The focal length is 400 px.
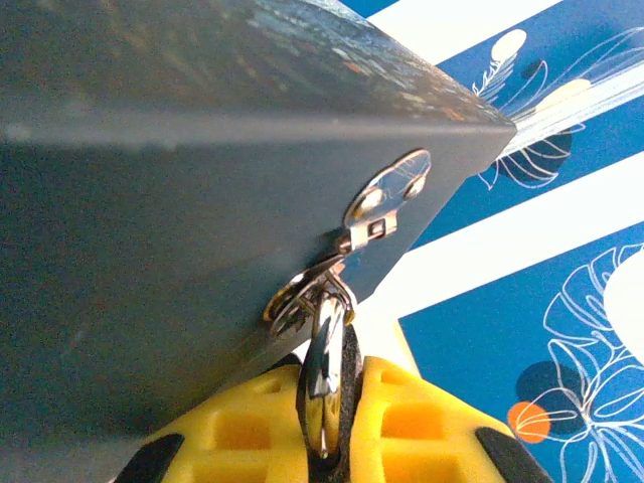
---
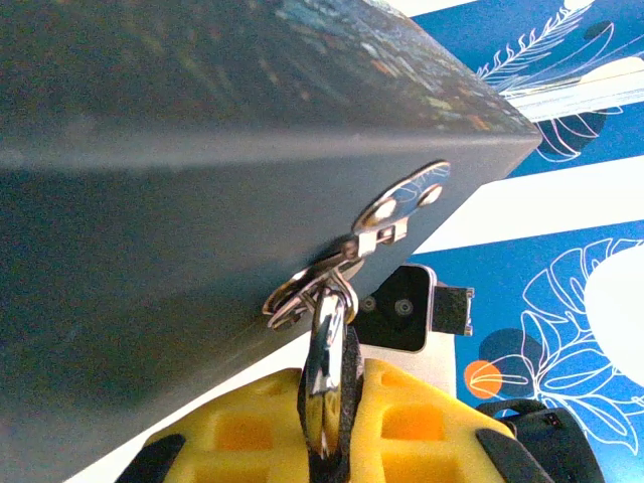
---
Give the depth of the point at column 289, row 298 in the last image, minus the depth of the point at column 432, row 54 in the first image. -42.0 cm
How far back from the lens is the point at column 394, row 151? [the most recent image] 6.3 cm
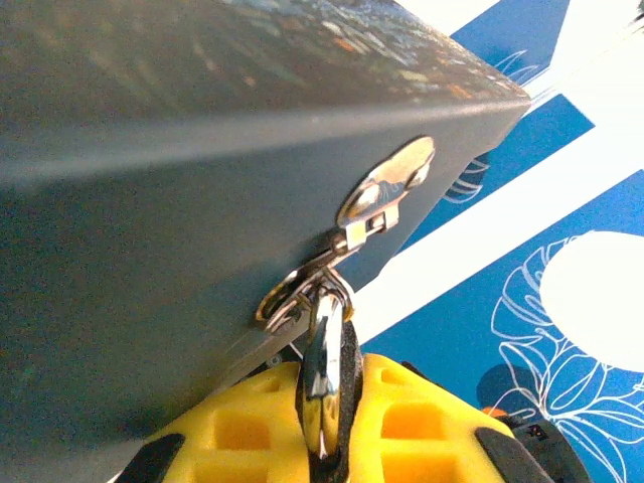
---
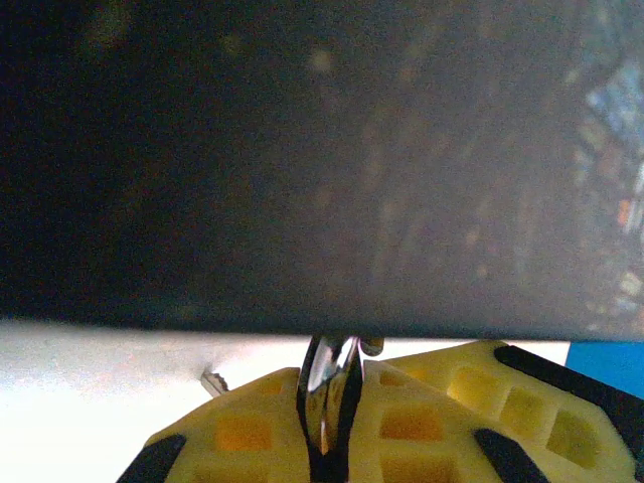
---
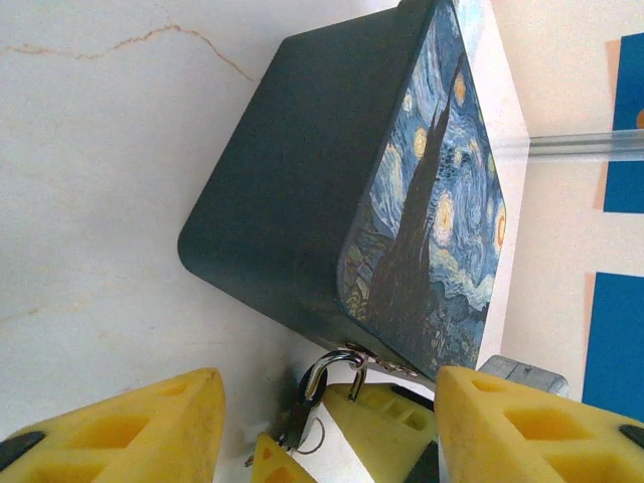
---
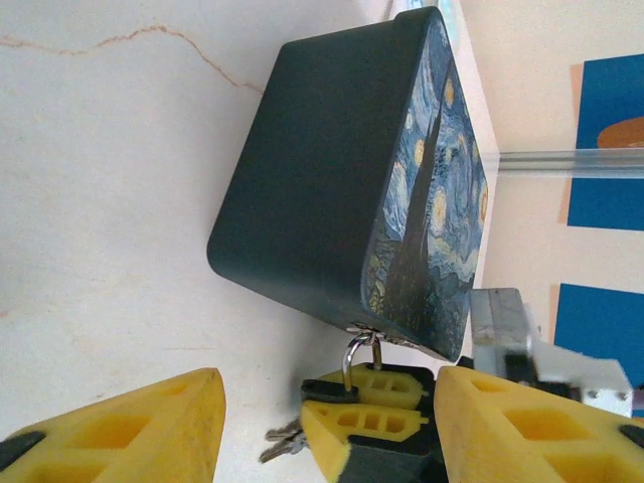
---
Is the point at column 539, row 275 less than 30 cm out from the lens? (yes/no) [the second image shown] no
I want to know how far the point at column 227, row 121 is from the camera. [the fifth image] 16.4 cm
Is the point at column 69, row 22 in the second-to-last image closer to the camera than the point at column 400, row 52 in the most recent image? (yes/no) yes
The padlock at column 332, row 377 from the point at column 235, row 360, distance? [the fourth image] 8.6 cm
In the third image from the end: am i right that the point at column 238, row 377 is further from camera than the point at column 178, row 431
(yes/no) yes
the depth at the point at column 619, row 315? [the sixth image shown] 66.8 cm
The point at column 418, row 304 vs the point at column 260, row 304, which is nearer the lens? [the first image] the point at column 260, row 304
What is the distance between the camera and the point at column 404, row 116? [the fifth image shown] 12.6 cm
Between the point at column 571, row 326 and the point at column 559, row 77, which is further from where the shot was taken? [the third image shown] the point at column 559, row 77
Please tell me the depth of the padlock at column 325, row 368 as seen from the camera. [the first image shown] 6.6 cm
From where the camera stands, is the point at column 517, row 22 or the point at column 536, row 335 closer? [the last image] the point at column 536, row 335
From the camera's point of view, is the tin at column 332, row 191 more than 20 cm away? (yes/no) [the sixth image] no
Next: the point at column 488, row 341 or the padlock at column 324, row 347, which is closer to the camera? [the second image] the padlock at column 324, row 347
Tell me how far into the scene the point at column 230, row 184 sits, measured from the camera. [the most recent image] 17.2 cm
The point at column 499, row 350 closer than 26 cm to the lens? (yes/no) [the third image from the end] yes
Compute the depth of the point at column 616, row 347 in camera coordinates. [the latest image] 65.8 cm
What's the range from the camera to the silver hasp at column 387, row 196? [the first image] 7.7 cm
